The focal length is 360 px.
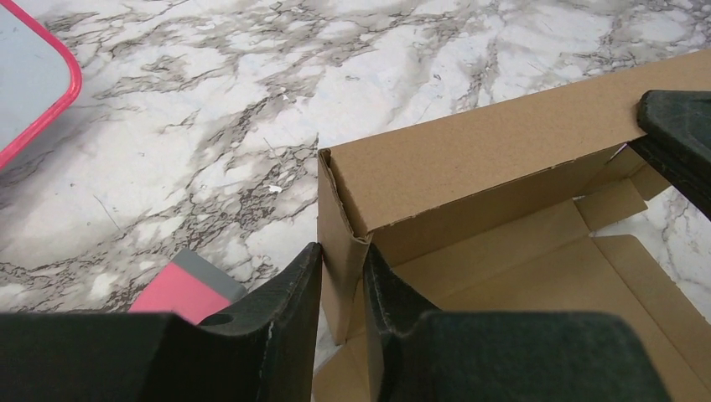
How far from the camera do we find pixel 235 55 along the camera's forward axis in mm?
303

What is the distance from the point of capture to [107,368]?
0.100 ft

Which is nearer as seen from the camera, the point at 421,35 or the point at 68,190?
the point at 68,190

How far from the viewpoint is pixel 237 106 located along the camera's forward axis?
277mm

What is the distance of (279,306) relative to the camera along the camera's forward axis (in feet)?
0.269

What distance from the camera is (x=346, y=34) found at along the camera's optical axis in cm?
33.9

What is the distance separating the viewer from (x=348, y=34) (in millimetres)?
339

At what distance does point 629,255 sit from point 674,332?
5.3 centimetres

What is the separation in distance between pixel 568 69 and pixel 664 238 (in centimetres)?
18.8

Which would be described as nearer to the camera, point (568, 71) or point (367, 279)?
point (367, 279)

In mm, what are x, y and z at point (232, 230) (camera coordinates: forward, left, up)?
(226, 79, -16)

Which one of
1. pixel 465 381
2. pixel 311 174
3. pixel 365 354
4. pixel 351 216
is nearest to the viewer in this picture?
pixel 465 381

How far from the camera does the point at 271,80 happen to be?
0.295 meters

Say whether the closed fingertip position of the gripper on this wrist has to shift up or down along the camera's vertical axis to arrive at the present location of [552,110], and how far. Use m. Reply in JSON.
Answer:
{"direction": "up", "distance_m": 0.052}

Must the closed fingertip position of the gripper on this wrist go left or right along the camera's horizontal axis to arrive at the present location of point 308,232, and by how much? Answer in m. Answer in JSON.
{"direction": "left", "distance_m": 0.025}

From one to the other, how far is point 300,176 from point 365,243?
15.9 centimetres

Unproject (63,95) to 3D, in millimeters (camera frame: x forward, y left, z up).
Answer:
(218, 180, 66)

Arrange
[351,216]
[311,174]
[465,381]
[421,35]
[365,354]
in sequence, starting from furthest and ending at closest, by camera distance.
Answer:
[421,35] → [311,174] → [365,354] → [351,216] → [465,381]

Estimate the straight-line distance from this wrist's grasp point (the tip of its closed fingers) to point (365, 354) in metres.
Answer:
0.077

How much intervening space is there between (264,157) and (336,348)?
0.138 m

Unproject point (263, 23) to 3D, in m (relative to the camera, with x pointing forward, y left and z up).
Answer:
(0.331, 0.087, 0.167)

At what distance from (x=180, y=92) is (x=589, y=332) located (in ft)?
1.000

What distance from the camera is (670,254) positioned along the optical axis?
267mm

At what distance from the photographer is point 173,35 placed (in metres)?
0.305

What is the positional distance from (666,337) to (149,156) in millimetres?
353

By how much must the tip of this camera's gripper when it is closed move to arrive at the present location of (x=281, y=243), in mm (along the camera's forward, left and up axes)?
(77, 41, -5)

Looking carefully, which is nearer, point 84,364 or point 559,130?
point 84,364
